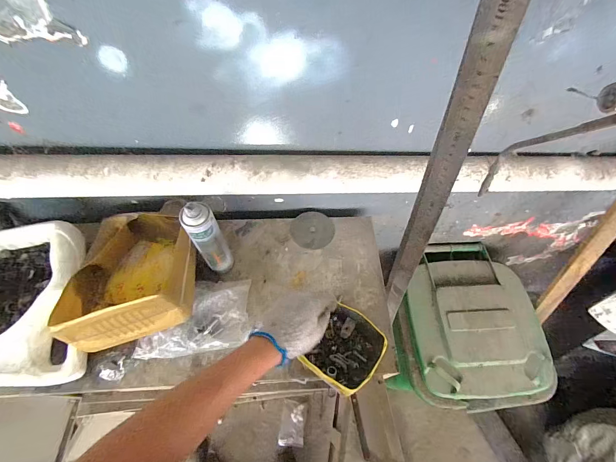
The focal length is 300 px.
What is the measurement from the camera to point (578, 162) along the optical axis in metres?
0.63

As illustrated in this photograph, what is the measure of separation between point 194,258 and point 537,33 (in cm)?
69.5

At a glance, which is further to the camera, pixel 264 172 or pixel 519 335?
pixel 519 335

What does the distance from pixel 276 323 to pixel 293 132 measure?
348 mm

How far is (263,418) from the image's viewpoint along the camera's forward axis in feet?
3.83

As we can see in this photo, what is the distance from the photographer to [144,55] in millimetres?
449

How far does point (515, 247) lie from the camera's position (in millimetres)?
1083

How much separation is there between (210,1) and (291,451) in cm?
132.7

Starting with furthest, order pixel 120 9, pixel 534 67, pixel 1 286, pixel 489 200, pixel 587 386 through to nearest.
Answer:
pixel 587 386 → pixel 489 200 → pixel 1 286 → pixel 534 67 → pixel 120 9

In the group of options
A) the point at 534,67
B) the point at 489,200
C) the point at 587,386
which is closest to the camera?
the point at 534,67

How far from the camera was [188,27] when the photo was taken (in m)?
0.42

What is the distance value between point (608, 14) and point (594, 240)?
1.797 ft

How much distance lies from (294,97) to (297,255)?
33.9cm

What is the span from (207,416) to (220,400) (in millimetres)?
19

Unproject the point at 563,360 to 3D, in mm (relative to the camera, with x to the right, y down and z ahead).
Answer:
(990, 499, 1157)

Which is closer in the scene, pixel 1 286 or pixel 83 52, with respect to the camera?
pixel 83 52

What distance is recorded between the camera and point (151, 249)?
0.64 metres

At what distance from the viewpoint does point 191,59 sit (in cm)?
45.6

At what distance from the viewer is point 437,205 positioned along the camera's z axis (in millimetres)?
343

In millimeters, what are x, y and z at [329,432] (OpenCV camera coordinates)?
(83, 766, 1152)

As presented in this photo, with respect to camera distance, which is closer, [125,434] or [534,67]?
[125,434]

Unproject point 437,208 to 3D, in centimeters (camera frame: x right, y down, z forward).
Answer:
(14.9, -2.6, 34.6)

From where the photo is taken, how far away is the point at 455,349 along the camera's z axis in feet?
2.63
